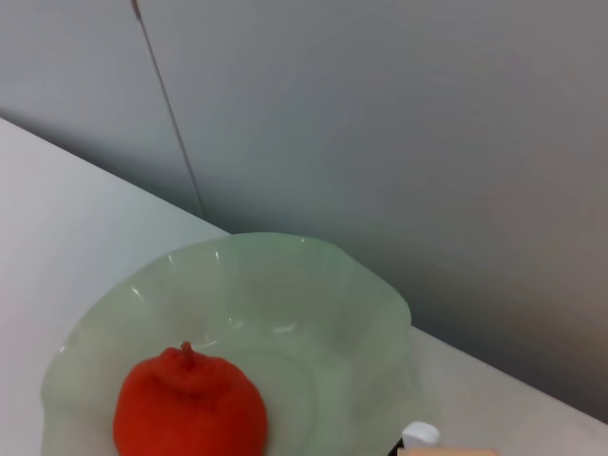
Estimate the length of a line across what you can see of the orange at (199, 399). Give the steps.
Physical span ~ 8.0 cm
Opposite edges: (118, 399), (261, 399)
Span in the image = 261 - 118 = 143 px
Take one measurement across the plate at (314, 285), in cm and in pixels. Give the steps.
Physical span ~ 21.1 cm
Opposite edges: (63, 344), (413, 344)
Span in the image = 413 - 63 = 350 px
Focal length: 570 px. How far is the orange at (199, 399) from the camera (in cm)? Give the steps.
Depth = focal length * physical span / span in the image = 570 * 8.0 / 143 = 31.9 cm
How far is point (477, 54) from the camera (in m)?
0.288
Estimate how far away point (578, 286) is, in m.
0.346
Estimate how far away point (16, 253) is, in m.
0.511
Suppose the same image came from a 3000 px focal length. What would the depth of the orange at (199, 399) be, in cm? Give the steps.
Depth = focal length * physical span / span in the image = 3000 * 8.0 / 143 = 167.8 cm
